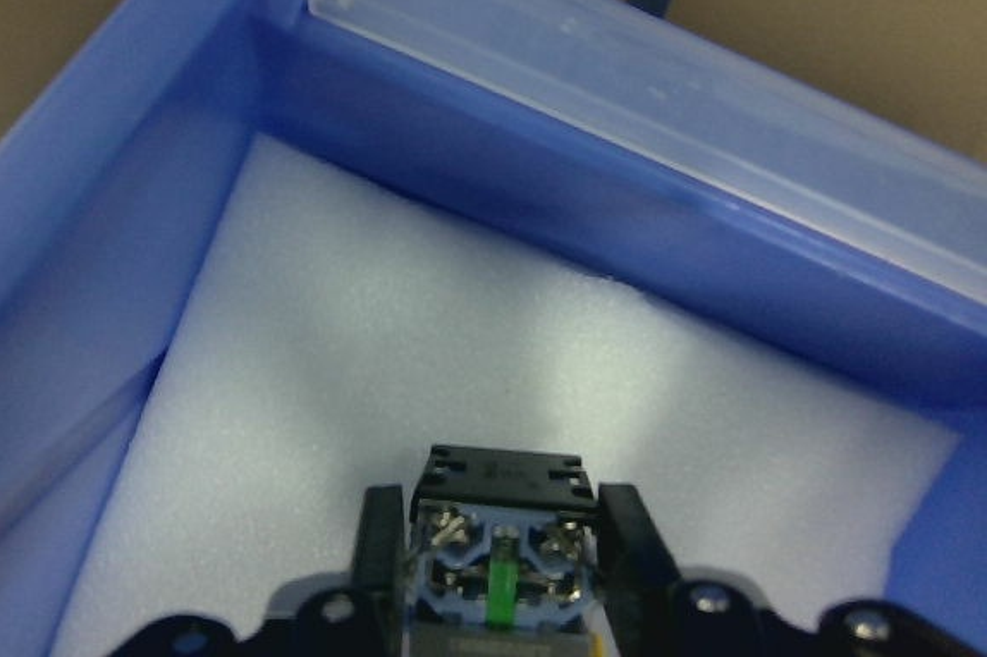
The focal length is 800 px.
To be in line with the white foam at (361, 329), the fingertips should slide 1.1 in left.
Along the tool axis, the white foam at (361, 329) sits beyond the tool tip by 0.7 in.
